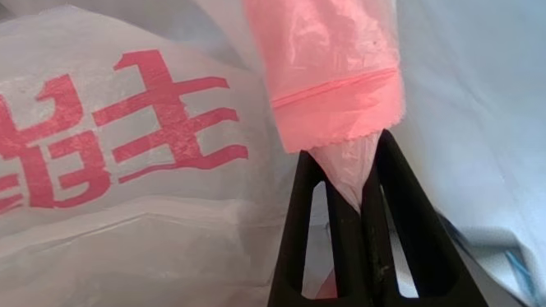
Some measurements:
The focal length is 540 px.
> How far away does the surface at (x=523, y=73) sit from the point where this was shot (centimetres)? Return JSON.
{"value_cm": 78.4}
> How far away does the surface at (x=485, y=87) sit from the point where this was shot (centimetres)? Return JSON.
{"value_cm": 76.5}
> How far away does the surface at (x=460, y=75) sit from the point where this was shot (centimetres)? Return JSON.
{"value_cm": 74.0}
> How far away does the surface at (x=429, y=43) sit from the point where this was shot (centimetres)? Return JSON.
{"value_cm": 70.0}
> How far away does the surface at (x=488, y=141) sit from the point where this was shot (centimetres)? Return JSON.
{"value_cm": 80.6}
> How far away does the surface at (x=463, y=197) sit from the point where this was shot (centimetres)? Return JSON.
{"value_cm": 82.7}
